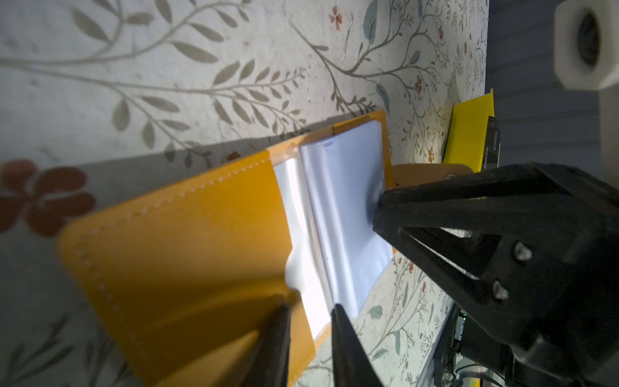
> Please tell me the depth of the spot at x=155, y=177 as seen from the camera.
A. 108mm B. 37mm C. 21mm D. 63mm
D.
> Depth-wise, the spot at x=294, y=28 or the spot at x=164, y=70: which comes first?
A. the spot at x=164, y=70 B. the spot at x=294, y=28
A.
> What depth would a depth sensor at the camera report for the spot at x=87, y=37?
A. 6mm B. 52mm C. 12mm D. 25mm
B.
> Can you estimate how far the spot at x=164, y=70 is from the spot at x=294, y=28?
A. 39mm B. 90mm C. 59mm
C.
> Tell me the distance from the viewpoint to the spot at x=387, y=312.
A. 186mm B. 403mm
A.
